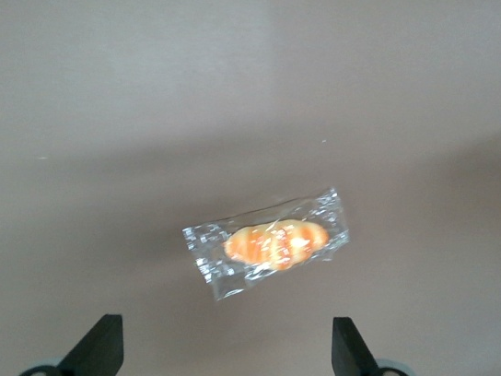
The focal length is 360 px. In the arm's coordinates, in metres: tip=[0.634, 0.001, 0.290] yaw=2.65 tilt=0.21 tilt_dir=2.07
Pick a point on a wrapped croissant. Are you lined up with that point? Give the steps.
Wrapped croissant: at (272, 246)
Spot straight below the gripper: (197, 166)
Offset right in the image: about 0.087 m
Offset up in the image: about -0.101 m
Image right, in the arm's axes = (cos(yaw), sin(yaw)) = (cos(2.65), sin(2.65)) = (-0.882, 0.472)
Image up, in the arm's axes = (-sin(yaw), cos(yaw)) = (-0.472, -0.882)
Move = offset right * image right + offset up * image up = 0.087 * (-0.882, 0.472) + (-0.101) * (-0.472, -0.882) = (-0.029, 0.130) m
Target = tip + move = (0.634, 0.001) + (-0.029, 0.130) = (0.605, 0.131) m
Length of the move = sqrt((-0.029)^2 + 0.130^2) = 0.133 m
Lined up (within 0.02 m)? 0.133 >= 0.02, so no
